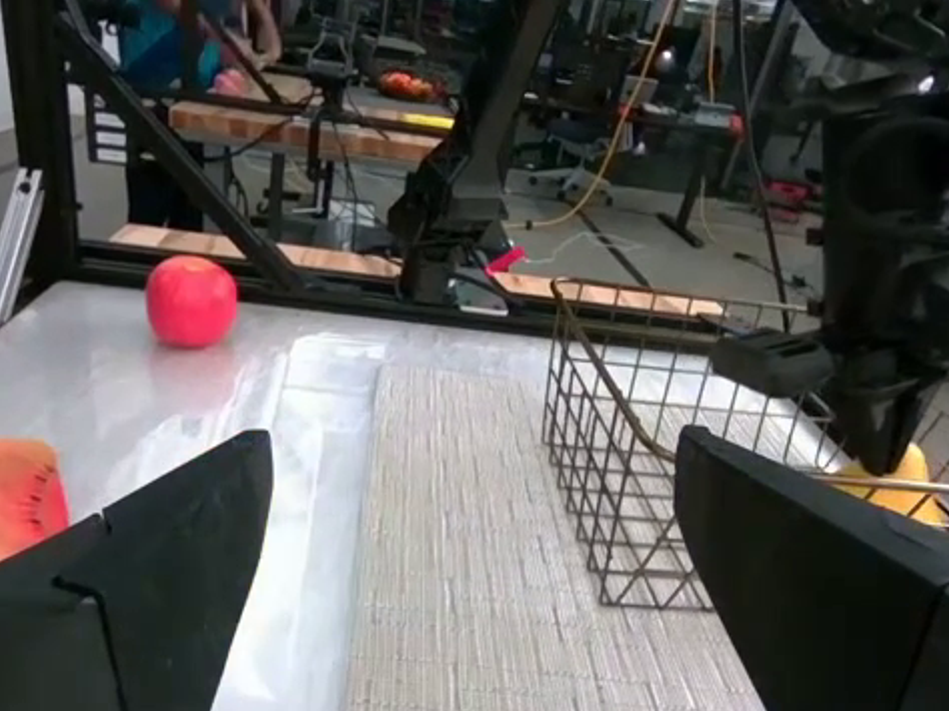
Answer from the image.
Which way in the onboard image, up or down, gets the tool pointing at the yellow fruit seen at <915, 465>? down
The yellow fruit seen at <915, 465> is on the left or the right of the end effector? right
